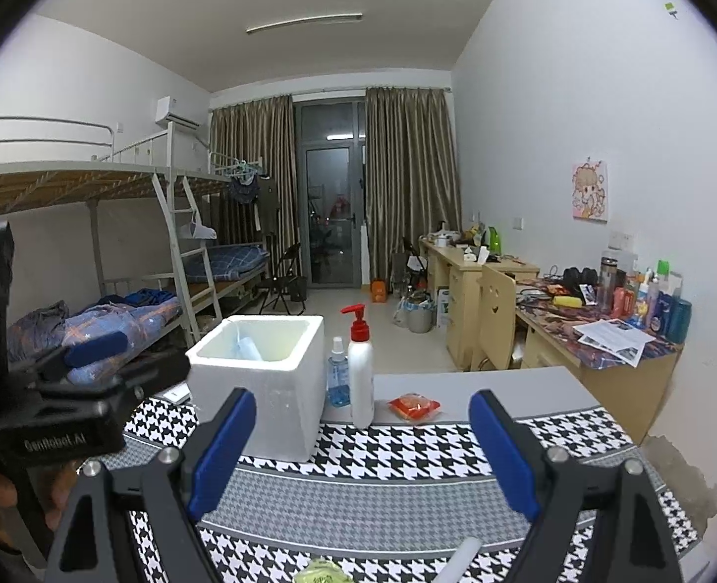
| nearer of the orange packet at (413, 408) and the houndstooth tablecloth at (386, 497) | The houndstooth tablecloth. |
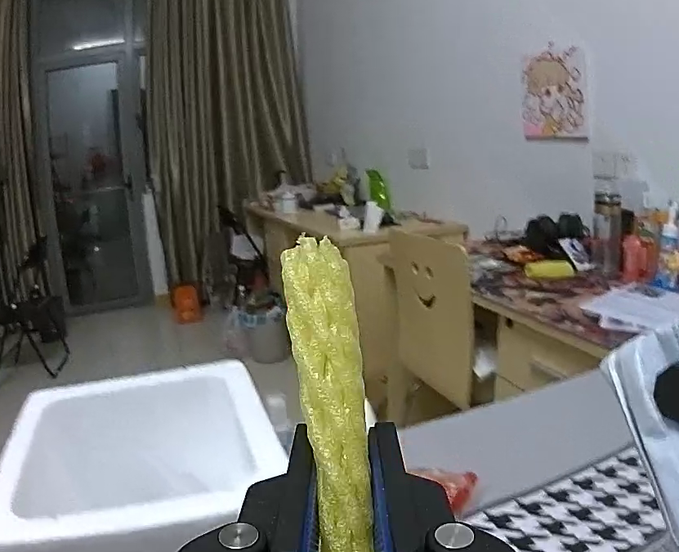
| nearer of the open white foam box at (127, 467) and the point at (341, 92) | The open white foam box at (127, 467). |
